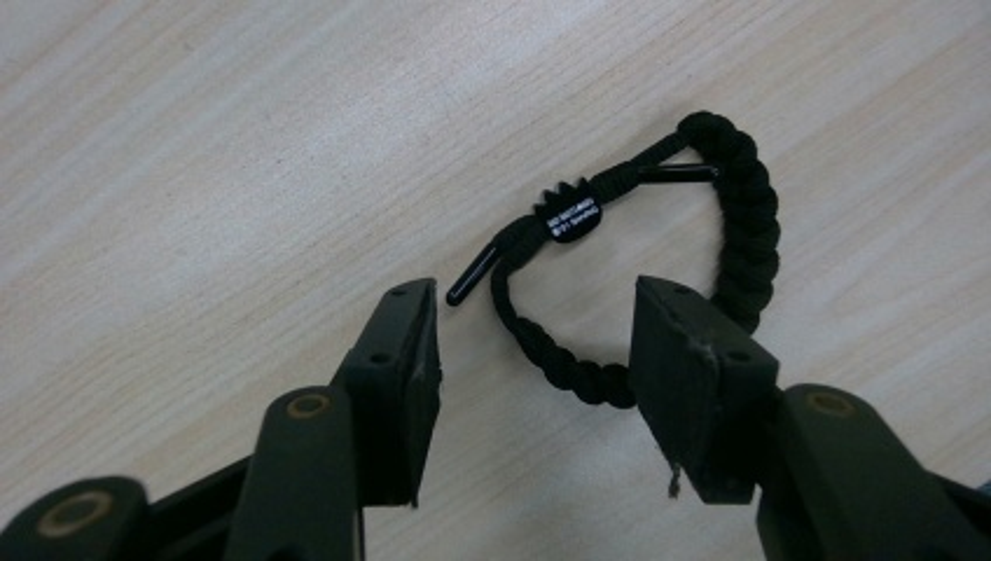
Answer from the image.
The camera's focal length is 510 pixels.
the short black toggle at (569, 211) width, estimated (centimetres): 1.3
